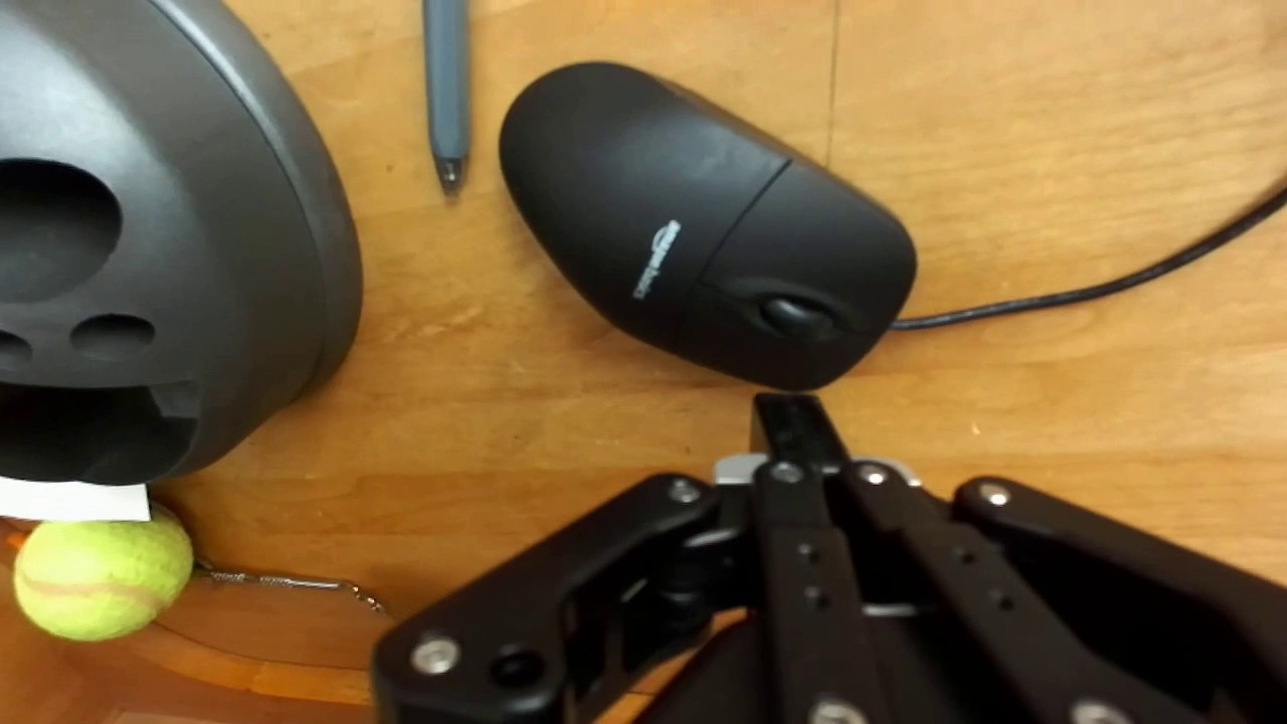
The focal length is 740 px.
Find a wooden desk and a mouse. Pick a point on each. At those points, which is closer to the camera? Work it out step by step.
Wooden desk: pixel (1065, 423), depth ≈ 19.7 cm
Mouse: pixel (693, 221), depth ≈ 16.2 cm
Comparison: 16.2 < 19.7
Closer: mouse
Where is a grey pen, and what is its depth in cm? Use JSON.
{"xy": [446, 80], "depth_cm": 18.1}
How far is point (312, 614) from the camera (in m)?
0.375
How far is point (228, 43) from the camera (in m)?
0.189
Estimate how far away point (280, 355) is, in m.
0.213
